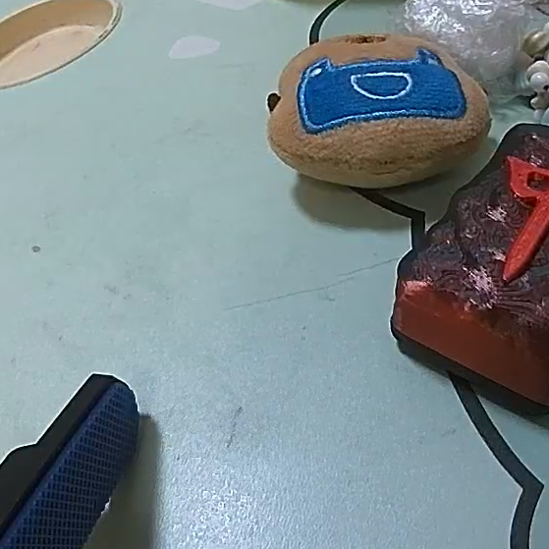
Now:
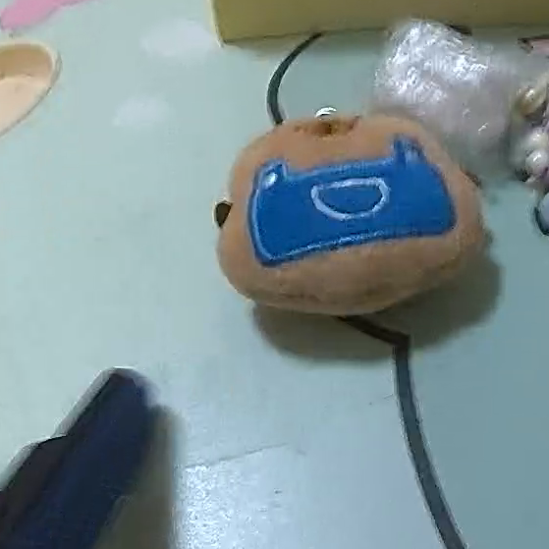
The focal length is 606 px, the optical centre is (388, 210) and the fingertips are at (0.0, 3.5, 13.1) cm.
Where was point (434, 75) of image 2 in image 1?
[454, 11]
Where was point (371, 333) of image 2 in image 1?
[393, 209]
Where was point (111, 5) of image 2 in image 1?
out of view
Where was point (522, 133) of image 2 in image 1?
[527, 65]
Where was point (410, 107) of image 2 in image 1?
[432, 36]
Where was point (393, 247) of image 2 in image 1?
[415, 123]
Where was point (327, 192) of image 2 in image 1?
[362, 79]
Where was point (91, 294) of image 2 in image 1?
[147, 182]
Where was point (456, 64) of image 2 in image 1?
[471, 2]
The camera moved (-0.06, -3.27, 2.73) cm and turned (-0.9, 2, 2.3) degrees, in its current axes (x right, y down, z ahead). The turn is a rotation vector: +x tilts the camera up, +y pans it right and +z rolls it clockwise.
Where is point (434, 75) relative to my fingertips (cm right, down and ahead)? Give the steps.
Match in image 1: (454, 11)
Lens distortion: too large to triangulate
Depth ≈ 16.2 cm
Right of the camera = (x - centre x) × depth / focal length = (434 - 388) × 16.2 / 606 = 1.2 cm
Down from the camera = (y - centre y) × depth / focal length = (75 - 210) × 16.2 / 606 = -3.6 cm
From the fingertips = (right, down, depth) - fingertips = (1.2, -3.6, 16.2) - (0.0, 3.5, 13.1) = (1.2, -7.1, 3.1) cm
Between the fingers? no
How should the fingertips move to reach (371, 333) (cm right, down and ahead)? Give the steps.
Match in image 1: (393, 209)
Lens distortion: small
With the camera's turn undone = (393, 209) rotated by (0.9, -2, -2.3) degrees = (372, 200)
Shift in y = 200 - 333 = -133 px
Pixels from centre = 200 - 210 = -10 px
Depth = (focal length × move down - pixels from centre × move ahead) / shift = (606 × (-3.27) - (-10) × 2.73) / (-133) = (-1981.62 - (-27.3)) / (-133) = -1954.32 / (-133) = 14.7 cm
Right of the camera = (x - centre x) × depth / focal length = (371 - 388) × 14.7 / 606 = -0.4 cm
Down from the camera = (y - centre y) × depth / focal length = (333 - 210) × 14.7 / 606 = 3.0 cm
From the fingertips = (right, down, depth) - fingertips = (-0.4, 3.0, 14.7) - (0.0, 3.5, 13.1) = (-0.4, -0.5, 1.6) cm
Between the fingers? no
